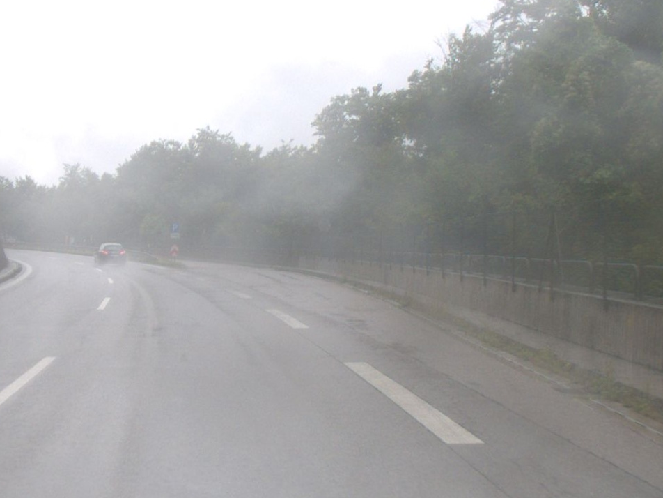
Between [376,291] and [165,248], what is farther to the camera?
[165,248]

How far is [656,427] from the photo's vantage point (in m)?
9.87

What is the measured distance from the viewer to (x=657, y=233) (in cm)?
2615

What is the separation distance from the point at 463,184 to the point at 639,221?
1160 inches

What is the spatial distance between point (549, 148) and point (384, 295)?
8.56m

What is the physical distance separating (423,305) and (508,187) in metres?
20.5

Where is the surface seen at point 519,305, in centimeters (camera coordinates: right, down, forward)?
(329, 95, 2017)

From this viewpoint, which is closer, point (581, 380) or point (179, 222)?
point (581, 380)

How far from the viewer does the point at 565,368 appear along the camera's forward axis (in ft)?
45.0

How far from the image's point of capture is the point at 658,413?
10.3 m

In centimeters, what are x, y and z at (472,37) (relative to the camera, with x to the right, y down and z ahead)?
(778, -1119, 6339)

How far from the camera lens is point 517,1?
2440 inches

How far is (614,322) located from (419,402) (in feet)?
16.1

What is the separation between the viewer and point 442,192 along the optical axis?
56.1 m

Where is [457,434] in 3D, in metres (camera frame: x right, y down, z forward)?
(1.01, 1.43, 9.24)

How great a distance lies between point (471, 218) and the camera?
177 feet

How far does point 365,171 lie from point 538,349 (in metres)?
61.6

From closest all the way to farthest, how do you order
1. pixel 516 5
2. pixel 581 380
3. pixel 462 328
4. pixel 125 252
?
pixel 581 380 < pixel 462 328 < pixel 516 5 < pixel 125 252

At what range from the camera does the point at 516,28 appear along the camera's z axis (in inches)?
2456

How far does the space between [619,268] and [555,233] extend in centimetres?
412

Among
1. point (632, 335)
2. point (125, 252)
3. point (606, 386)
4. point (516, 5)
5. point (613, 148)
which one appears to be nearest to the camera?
point (606, 386)

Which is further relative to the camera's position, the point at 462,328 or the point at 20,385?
the point at 462,328

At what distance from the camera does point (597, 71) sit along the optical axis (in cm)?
2808
